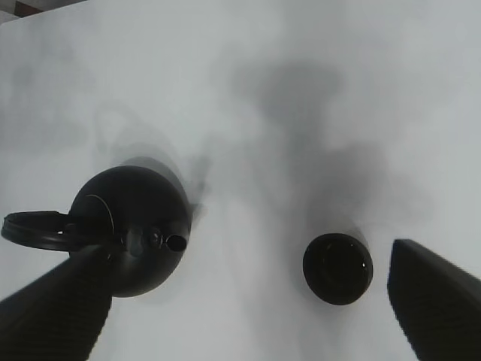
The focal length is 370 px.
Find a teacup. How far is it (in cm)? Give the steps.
Pixel: (338, 268)
Opposite edges: (337, 233), (337, 304)
Size in the image = 304 − 233 = 71 px
Real size ≈ 5.1 cm
Depth = focal length × real size / size in the image = 370 × 5.1 / 71 = 26.6 cm
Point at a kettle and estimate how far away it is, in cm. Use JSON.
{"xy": [131, 226], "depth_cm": 31.8}
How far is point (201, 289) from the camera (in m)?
0.376
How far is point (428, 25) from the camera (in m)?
0.282
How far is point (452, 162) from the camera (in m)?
0.269
